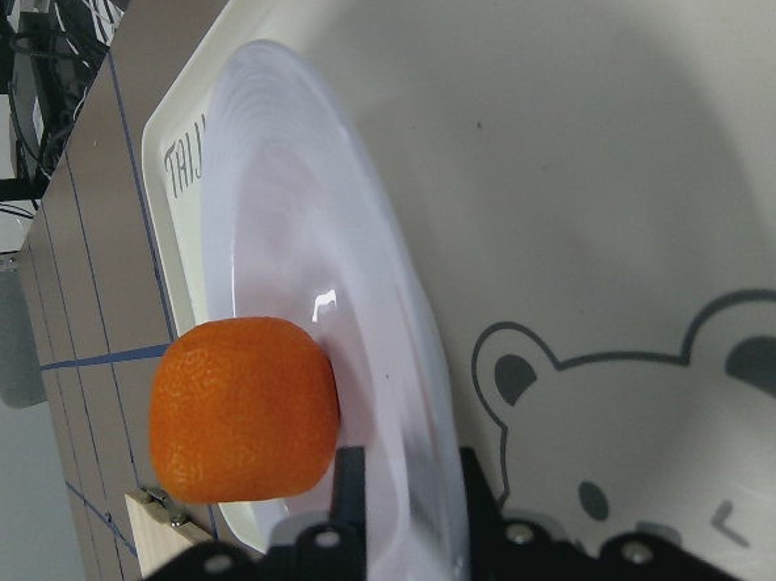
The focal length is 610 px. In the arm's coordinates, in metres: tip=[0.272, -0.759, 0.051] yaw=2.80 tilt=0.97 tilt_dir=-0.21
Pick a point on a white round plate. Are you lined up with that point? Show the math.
White round plate: pixel (305, 247)
Where the gripper would land if lowered straight down: (435, 477)
Error right in the image ≈ -0.090 m
Error up in the image ≈ 0.051 m
Image right, in the arm's axes = (cos(yaw), sin(yaw)) = (cos(2.80), sin(2.80)) = (-0.942, 0.335)
Image up, in the arm's axes = (-sin(yaw), cos(yaw)) = (-0.335, -0.942)
Move = error right × image right + error up × image up = -0.090 × (-0.942, 0.335) + 0.051 × (-0.335, -0.942) = (0.068, -0.078) m
Target = tip + move = (0.272, -0.759) + (0.068, -0.078) = (0.340, -0.837) m
Distance to move = √(0.068² + (-0.078)²) = 0.103 m
Lined up (within 0.02 m)? 0.103 ≥ 0.02, so no
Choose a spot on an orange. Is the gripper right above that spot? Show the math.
Orange: pixel (243, 411)
Where the gripper would land if lowered straight down: (435, 477)
Error right in the image ≈ -0.059 m
Error up in the image ≈ 0.005 m
Image right, in the arm's axes = (cos(yaw), sin(yaw)) = (cos(2.80), sin(2.80)) = (-0.942, 0.335)
Image up, in the arm's axes = (-sin(yaw), cos(yaw)) = (-0.335, -0.942)
Move = error right × image right + error up × image up = -0.059 × (-0.942, 0.335) + 0.005 × (-0.335, -0.942) = (0.054, -0.024) m
Target = tip + move = (0.272, -0.759) + (0.054, -0.024) = (0.326, -0.783) m
Distance to move = √(0.054² + (-0.024)²) = 0.059 m
Lined up (within 0.02 m)? 0.059 ≥ 0.02, so no
